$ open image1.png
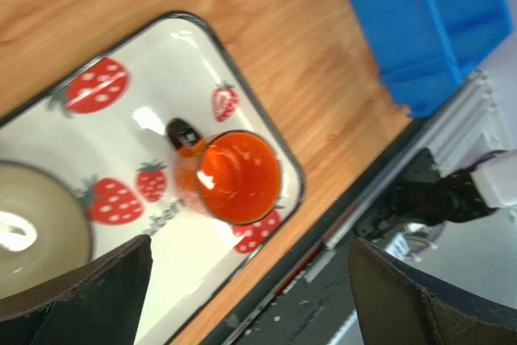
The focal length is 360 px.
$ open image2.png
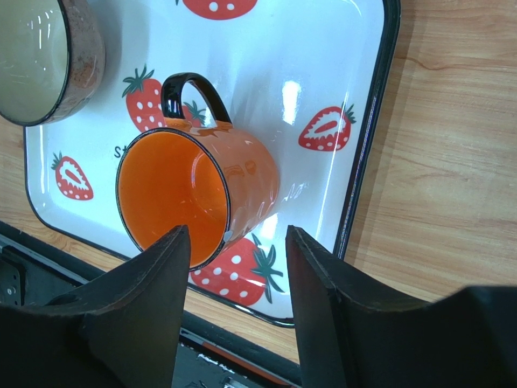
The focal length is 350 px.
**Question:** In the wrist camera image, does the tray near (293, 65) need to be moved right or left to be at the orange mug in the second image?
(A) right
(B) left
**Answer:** (B)

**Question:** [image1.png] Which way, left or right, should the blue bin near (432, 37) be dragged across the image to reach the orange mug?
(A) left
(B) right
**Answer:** (A)

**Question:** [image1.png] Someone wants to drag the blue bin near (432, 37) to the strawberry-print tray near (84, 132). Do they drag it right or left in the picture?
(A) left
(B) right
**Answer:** (A)

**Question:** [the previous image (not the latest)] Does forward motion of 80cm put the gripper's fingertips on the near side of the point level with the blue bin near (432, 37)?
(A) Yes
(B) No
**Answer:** (B)

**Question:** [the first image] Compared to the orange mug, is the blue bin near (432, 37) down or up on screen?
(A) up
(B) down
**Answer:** (A)

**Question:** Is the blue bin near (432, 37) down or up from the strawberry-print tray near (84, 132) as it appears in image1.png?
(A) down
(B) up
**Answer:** (B)

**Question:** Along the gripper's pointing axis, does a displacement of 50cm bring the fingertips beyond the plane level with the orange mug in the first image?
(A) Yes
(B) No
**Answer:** (A)

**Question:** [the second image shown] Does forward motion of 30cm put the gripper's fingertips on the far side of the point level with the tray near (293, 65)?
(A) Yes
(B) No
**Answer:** (A)

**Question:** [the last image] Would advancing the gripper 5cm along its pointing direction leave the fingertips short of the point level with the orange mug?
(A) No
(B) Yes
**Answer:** (B)

